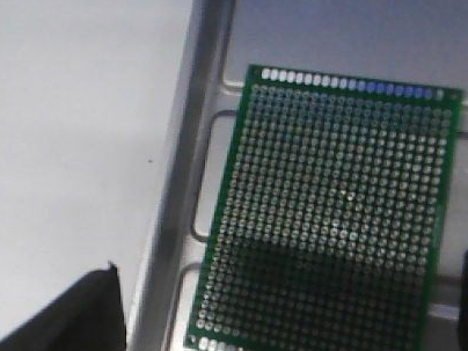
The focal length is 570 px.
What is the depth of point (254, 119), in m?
0.164
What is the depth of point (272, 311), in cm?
15.0
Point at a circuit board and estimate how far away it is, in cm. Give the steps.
Location: (330, 233)
Endpoints: (217, 202), (439, 251)
Size in pixels = √((439 - 217)² + (251 - 202)²) = 227 px
Physical size ≈ 6.1 cm
Distance = focal length × physical size / size in pixels = 570 × 6.1 / 227 = 15.3 cm
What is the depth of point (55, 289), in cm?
17.2
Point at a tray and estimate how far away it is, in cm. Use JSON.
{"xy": [174, 233], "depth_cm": 16.1}
